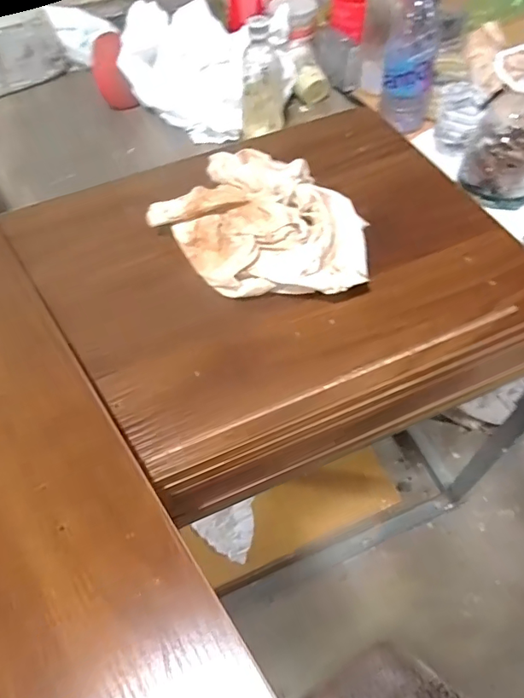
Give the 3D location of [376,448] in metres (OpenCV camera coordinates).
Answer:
(0.304, 0.264, 1.281)

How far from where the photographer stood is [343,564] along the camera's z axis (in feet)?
3.908

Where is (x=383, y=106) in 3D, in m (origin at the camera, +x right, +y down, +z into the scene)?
(0.184, -0.367, 0.717)

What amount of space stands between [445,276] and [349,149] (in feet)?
0.741

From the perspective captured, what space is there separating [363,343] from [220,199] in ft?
0.572

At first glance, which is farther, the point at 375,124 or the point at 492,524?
the point at 492,524

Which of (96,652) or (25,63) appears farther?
(25,63)

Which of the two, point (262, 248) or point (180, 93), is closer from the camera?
point (262, 248)

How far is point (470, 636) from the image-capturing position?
110.9cm

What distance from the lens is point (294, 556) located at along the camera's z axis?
1197mm

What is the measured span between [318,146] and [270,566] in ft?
3.235

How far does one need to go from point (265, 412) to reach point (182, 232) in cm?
18.8

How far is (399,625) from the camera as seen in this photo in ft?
3.750

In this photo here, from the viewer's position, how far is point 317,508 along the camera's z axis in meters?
1.248

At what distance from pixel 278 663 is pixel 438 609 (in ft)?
1.276

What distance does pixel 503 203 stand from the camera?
604 millimetres

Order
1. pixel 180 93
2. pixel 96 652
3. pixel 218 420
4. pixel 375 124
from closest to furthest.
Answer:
pixel 96 652, pixel 218 420, pixel 375 124, pixel 180 93

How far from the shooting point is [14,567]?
296 mm

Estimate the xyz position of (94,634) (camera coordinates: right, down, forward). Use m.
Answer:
(-0.095, 0.161, 0.276)

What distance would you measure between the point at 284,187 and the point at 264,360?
7.15 inches

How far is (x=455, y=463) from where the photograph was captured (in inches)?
49.78

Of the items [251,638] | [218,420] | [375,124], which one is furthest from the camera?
[251,638]

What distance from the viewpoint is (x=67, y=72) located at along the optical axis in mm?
867
